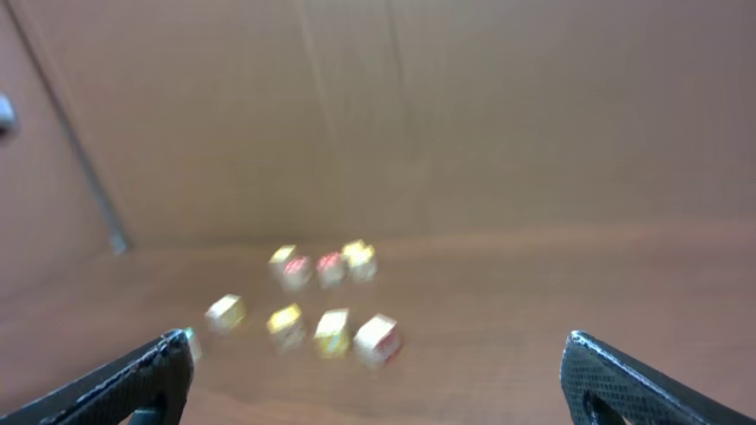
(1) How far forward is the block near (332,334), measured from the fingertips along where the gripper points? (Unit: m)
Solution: 0.249
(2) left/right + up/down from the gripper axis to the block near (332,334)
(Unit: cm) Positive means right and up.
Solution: (-4.7, -22.2)
